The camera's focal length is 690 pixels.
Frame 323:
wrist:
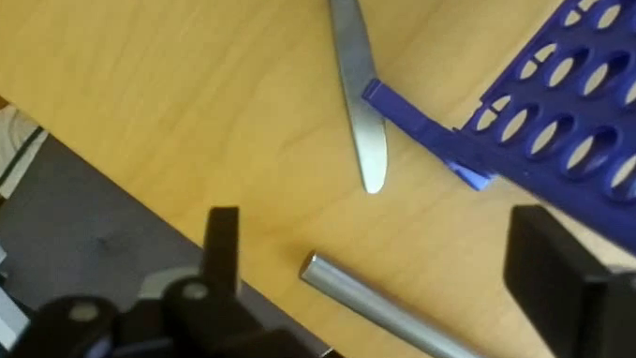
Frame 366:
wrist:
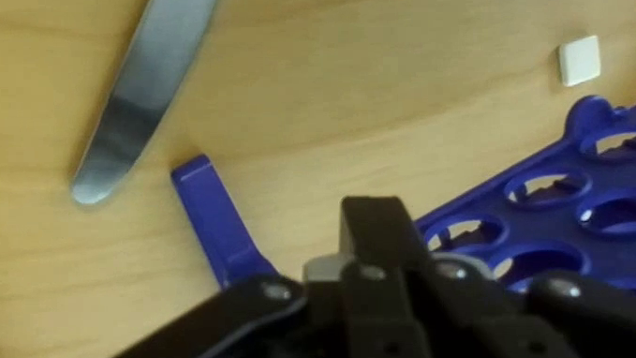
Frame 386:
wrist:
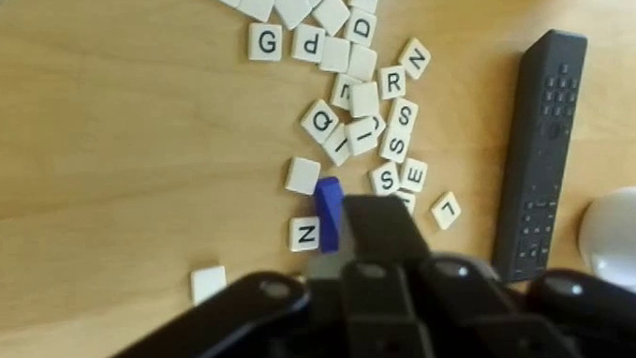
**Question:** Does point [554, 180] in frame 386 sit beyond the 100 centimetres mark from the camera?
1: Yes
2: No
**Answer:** 2: No

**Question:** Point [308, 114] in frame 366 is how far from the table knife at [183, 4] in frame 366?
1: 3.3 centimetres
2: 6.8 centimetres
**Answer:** 2: 6.8 centimetres

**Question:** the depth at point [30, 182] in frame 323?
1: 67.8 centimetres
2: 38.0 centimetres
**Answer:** 1: 67.8 centimetres

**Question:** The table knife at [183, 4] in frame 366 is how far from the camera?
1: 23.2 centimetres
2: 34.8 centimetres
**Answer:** 1: 23.2 centimetres

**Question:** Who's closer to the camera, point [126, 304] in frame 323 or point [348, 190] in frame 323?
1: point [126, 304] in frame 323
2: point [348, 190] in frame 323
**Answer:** 2: point [348, 190] in frame 323

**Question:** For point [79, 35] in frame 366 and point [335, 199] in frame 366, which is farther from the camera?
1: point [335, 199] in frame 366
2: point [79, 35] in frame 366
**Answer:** 1: point [335, 199] in frame 366

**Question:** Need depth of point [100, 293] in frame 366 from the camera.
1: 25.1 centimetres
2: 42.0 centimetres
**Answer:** 1: 25.1 centimetres

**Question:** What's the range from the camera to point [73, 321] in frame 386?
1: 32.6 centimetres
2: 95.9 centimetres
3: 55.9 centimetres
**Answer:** 1: 32.6 centimetres

